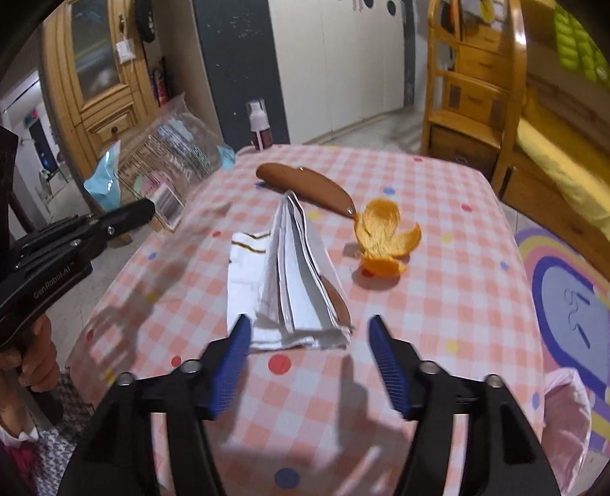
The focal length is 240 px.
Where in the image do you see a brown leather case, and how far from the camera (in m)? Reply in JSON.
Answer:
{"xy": [306, 187], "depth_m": 0.269}

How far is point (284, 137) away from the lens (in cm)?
122.4

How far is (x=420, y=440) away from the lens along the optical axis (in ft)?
0.13

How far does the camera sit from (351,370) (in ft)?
0.45

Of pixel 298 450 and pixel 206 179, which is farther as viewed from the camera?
pixel 206 179

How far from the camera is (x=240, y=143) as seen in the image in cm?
104.5

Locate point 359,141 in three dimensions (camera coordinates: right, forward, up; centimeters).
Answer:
(36.0, 147.2, 72.4)

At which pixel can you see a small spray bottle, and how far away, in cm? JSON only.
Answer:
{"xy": [260, 125], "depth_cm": 36.8}

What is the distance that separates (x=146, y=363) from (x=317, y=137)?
150.2cm

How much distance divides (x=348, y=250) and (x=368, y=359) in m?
0.10

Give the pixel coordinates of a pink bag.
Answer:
[566,416]

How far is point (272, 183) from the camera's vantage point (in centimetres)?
29.5

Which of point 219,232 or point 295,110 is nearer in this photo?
point 219,232

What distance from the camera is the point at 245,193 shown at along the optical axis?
299mm

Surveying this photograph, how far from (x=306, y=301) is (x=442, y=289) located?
0.367 ft

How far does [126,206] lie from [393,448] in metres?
0.23

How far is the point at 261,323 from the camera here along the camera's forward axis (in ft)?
0.53

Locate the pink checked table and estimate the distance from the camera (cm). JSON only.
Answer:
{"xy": [442, 307], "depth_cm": 15.6}

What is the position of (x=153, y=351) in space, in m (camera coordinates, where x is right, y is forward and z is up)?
(-0.125, 0.154, -0.083)

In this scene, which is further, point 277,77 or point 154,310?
point 277,77

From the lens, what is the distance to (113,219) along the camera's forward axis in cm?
11.5
